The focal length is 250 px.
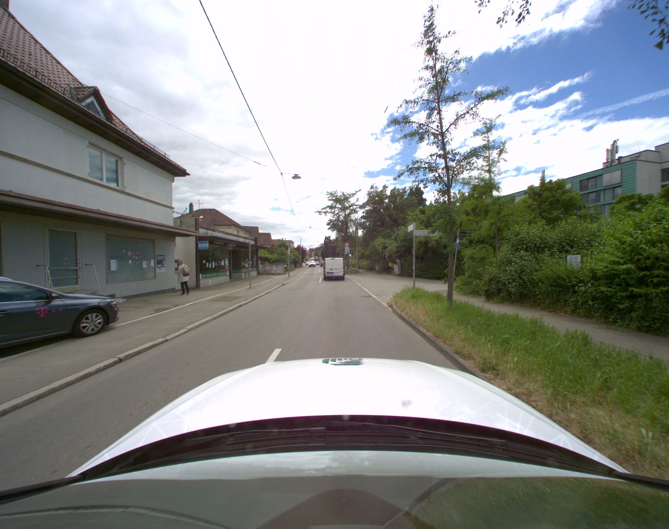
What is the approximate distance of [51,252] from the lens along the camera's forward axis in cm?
768

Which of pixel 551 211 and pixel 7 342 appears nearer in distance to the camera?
pixel 7 342

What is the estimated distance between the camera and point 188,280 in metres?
12.7

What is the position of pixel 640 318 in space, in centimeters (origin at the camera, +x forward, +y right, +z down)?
(502, 605, 110)

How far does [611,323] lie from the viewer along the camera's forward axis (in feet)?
18.1

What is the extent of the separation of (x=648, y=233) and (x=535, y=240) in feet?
13.2

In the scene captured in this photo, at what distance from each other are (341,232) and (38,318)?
33787mm

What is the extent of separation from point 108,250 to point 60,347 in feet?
19.9

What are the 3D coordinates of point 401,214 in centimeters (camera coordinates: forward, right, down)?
(3504, 868, -665)

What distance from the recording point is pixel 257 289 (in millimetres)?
15471

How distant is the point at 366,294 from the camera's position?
12.0 m

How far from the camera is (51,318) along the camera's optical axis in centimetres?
506

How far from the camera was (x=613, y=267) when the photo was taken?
17.0 ft

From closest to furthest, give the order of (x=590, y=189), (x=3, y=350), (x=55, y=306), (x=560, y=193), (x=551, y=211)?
(x=3, y=350)
(x=55, y=306)
(x=560, y=193)
(x=551, y=211)
(x=590, y=189)

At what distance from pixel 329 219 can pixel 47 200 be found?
106 ft

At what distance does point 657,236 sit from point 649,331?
1848mm

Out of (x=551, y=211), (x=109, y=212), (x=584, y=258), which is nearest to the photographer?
(x=584, y=258)

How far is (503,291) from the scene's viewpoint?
946cm

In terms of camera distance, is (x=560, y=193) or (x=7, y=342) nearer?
(x=7, y=342)

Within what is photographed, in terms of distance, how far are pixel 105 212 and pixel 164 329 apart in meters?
6.55

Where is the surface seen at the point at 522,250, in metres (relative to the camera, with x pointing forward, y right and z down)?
(9.10, 6.66, -0.45)

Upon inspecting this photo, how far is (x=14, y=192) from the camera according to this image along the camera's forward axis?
6.87m

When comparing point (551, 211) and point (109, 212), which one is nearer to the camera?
point (109, 212)
